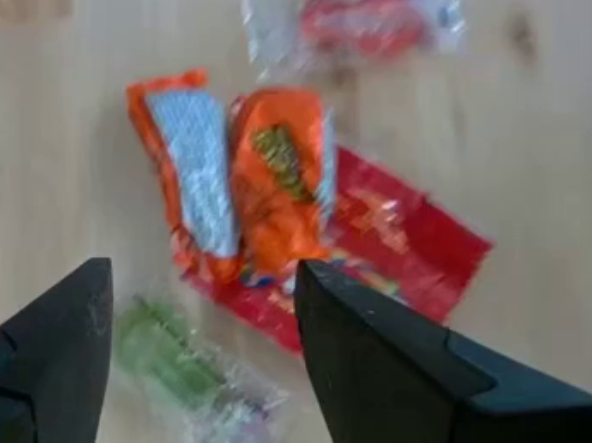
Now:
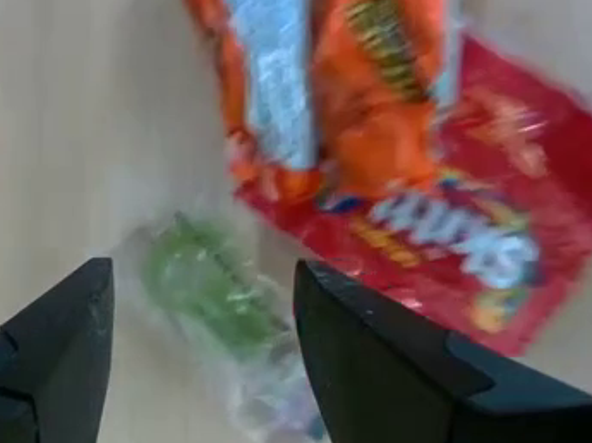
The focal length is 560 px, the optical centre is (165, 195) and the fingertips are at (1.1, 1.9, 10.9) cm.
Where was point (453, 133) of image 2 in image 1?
[338, 223]
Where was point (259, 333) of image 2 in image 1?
[203, 387]
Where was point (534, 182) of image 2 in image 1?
[401, 257]
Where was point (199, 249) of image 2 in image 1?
[154, 323]
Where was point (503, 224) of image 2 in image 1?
[382, 289]
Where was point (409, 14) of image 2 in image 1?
[297, 138]
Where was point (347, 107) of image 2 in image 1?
[257, 208]
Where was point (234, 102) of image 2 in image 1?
[174, 208]
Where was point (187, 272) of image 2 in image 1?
[146, 341]
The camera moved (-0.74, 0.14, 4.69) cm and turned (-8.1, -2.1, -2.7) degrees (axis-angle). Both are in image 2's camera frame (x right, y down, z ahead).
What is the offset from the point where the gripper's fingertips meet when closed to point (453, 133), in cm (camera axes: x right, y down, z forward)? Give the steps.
Same point in image 1: (338, 223)
Lens distortion: small
Without the rotation = (338, 223) rotated by (8.1, 2.1, 2.7) degrees = (361, 152)
Disparity in x = 361 - 453 = -92 px
Pixels from centre = 361 - 165 = 196 px
Depth = (focal length · move right - pixels from centre · move ahead) / disparity = (560 · (-0.74) - 196 · 4.69) / (-92) = (-414.4 - 919.24) / (-92) = -1333.64 / (-92) = 14.5 cm
Right of the camera = (x - centre x) · depth / focal length = (453 - 165) · 14.5 / 560 = 7.5 cm
Down from the camera = (y - centre y) · depth / focal length = (133 - 195) · 14.5 / 560 = -1.6 cm
From the fingertips = (right, down, depth) - fingertips = (7.5, -1.6, 14.5) - (1.1, 1.9, 10.9) = (6.4, -3.5, 3.6) cm
Between the fingers? no
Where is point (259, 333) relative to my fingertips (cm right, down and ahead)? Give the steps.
Same point in image 1: (203, 387)
Lens distortion: small
Without the rotation = (203, 387) rotated by (8.1, 2.1, 2.7) degrees = (215, 304)
Disparity in x = 215 - 259 = -44 px
Pixels from centre = 215 - 165 = 50 px
Depth = (focal length · move right - pixels from centre · move ahead) / disparity = (560 · (-0.74) - 50 · 4.69) / (-44) = (-414.4 - 234.5) / (-44) = -648.9 / (-44) = 14.7 cm
Right of the camera = (x - centre x) · depth / focal length = (259 - 165) · 14.7 / 560 = 2.5 cm
Down from the camera = (y - centre y) · depth / focal length = (333 - 195) · 14.7 / 560 = 3.6 cm
From the fingertips = (right, down, depth) - fingertips = (2.5, 3.6, 14.7) - (1.1, 1.9, 10.9) = (1.4, 1.7, 3.8) cm
Between the fingers? no
